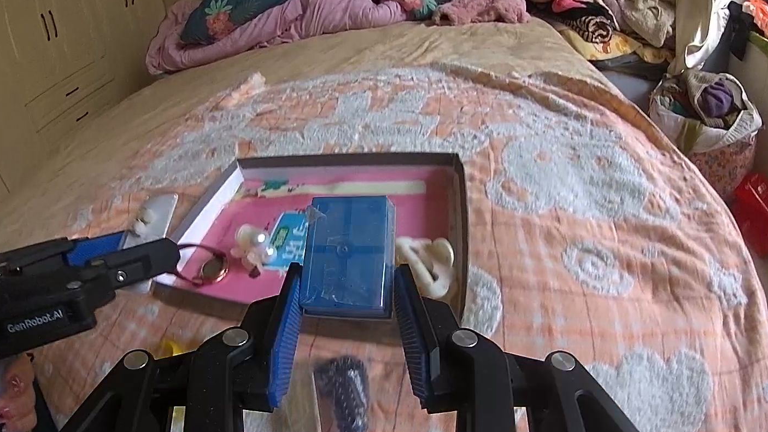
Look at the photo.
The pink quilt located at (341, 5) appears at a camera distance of 1342 mm.
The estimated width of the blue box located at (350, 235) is 30 mm.
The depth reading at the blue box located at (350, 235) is 112 mm.
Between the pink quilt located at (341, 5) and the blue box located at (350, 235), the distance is 1492 mm.
